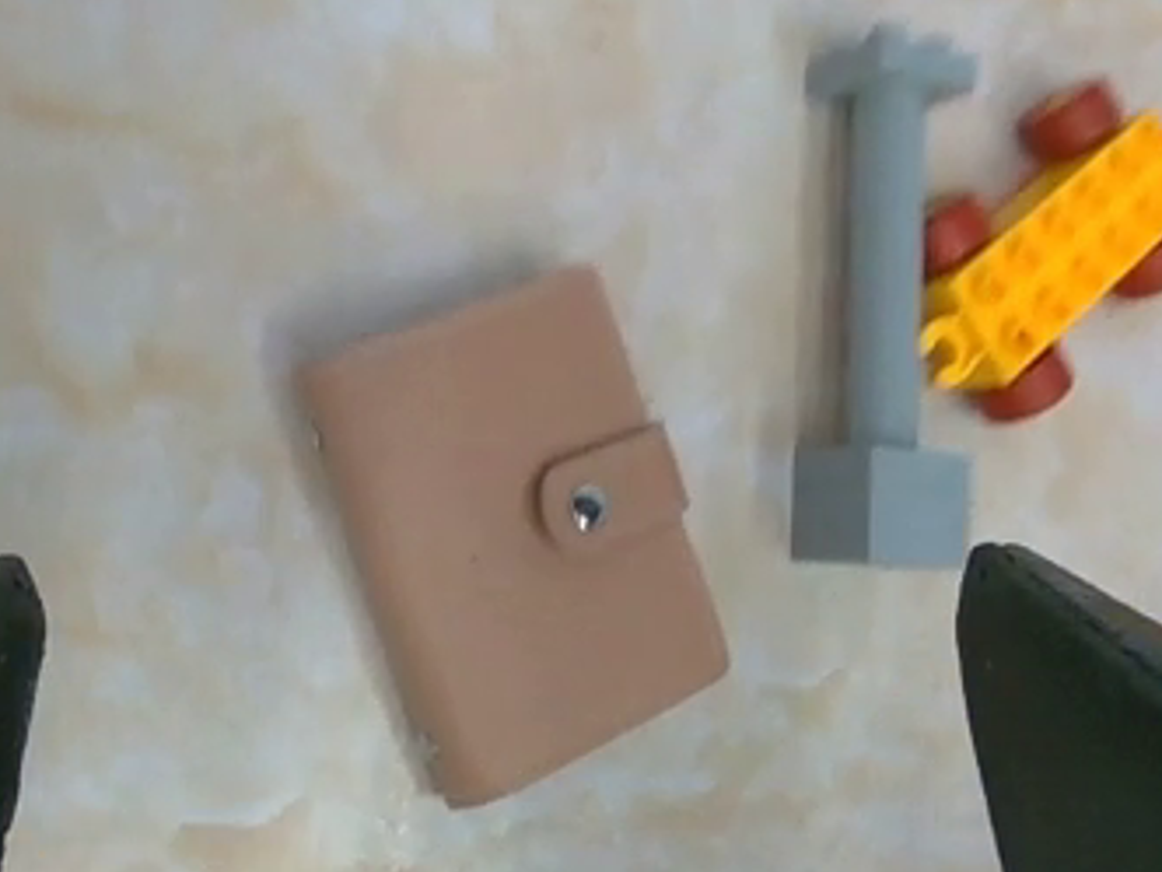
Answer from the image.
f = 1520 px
the grey block at pixel 883,495 length estimate	4.3 cm
true width of the grey block at pixel 883,495	2.9 cm
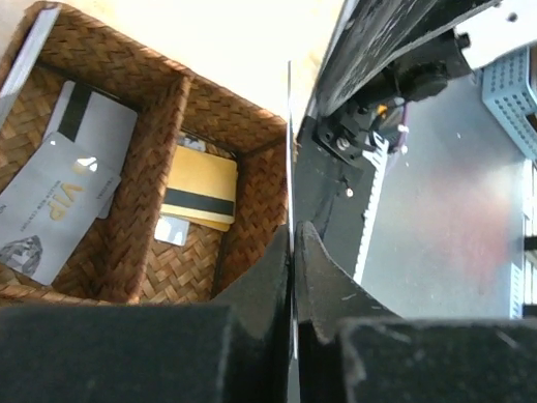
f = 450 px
the grey card at pixel 28,231 length estimate	8.4 cm
true width of the grey card at pixel 28,231	5.4 cm
